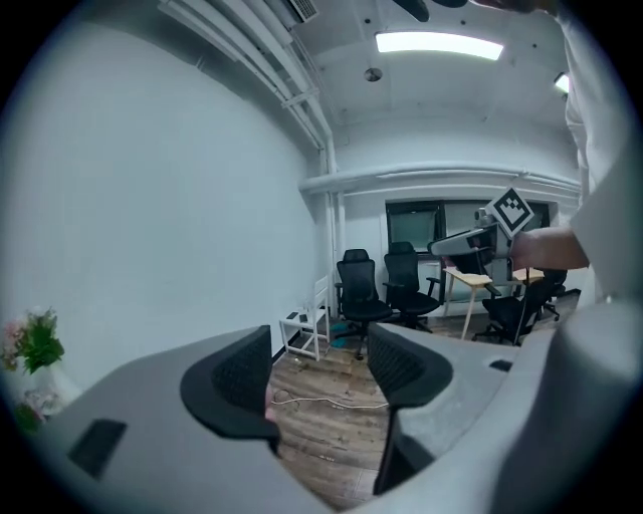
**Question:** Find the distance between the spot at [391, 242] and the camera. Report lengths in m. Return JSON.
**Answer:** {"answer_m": 2.46}

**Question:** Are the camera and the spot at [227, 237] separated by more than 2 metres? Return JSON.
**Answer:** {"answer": false}

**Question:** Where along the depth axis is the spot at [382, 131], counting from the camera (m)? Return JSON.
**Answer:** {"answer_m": 1.93}

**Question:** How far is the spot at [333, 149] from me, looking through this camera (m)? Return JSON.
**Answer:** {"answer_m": 1.87}

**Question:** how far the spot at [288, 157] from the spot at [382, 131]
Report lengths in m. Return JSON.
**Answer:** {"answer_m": 1.59}

